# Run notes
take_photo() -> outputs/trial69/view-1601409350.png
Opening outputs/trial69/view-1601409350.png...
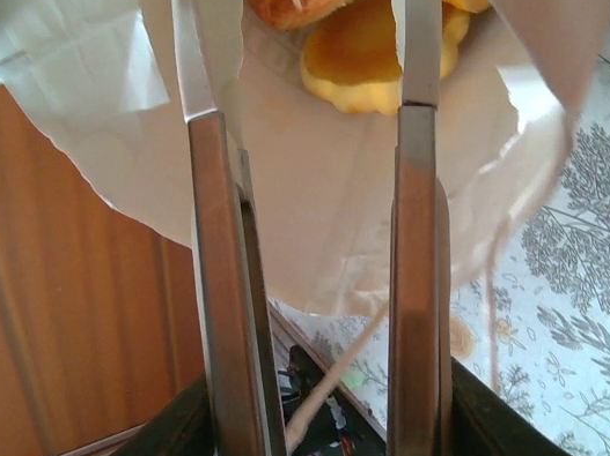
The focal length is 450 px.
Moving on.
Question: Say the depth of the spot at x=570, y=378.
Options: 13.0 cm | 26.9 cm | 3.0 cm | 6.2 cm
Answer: 26.9 cm

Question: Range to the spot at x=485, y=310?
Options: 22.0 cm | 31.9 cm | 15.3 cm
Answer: 31.9 cm

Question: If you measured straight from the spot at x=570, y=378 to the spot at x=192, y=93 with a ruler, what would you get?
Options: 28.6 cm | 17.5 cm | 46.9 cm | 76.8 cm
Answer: 28.6 cm

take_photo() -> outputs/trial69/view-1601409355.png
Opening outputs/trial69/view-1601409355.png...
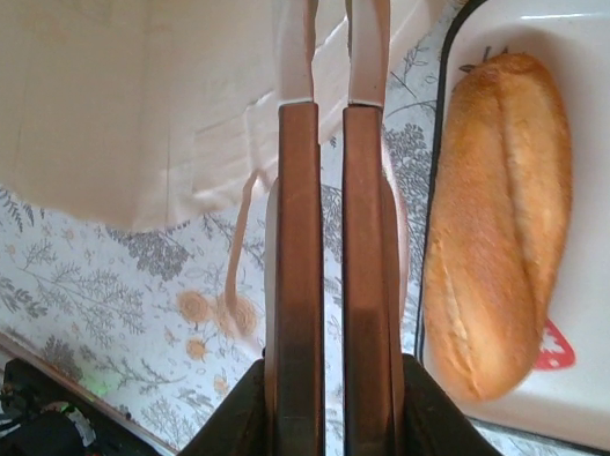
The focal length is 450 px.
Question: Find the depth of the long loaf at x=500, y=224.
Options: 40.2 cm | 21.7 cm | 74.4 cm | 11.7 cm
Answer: 21.7 cm

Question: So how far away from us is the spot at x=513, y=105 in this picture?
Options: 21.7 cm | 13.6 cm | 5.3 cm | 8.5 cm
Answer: 21.7 cm

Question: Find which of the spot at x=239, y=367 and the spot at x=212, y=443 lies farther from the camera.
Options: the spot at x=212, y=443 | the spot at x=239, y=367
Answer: the spot at x=239, y=367

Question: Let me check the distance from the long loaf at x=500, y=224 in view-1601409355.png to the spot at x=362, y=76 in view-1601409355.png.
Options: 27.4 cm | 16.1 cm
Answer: 16.1 cm

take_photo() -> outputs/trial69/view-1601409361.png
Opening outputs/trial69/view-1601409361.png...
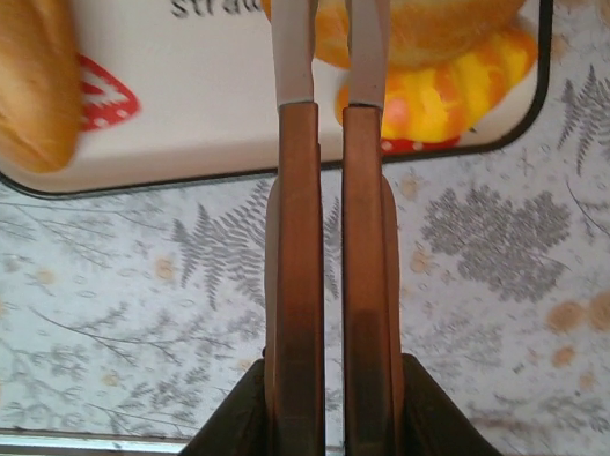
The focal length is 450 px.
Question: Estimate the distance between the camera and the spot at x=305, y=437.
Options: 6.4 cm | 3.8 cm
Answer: 6.4 cm

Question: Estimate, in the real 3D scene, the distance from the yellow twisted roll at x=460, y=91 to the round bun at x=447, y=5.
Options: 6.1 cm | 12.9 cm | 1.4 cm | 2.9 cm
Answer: 6.1 cm

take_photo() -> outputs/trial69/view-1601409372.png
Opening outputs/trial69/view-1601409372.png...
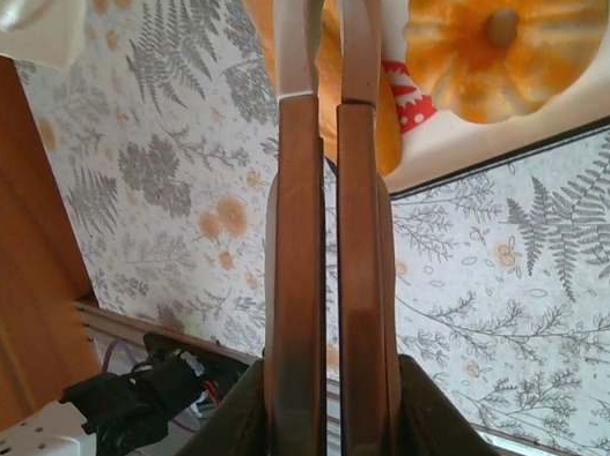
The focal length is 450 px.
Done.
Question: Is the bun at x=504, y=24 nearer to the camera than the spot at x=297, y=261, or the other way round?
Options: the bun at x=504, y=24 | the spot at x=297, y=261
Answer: the spot at x=297, y=261

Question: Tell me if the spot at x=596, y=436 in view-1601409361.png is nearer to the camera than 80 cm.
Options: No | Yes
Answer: Yes

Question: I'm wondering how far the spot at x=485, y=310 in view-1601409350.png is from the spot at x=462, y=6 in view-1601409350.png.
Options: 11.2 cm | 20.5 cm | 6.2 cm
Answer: 20.5 cm

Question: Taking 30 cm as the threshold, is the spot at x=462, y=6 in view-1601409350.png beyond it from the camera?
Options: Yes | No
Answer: No

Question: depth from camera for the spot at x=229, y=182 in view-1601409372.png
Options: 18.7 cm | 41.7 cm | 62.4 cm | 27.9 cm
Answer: 41.7 cm

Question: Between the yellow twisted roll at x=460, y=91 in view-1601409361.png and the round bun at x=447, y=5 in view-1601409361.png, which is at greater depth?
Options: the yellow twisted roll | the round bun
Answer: the yellow twisted roll

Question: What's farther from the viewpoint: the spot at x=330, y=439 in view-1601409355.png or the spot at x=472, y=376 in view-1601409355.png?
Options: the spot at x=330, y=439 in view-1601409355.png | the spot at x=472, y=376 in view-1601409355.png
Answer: the spot at x=330, y=439 in view-1601409355.png

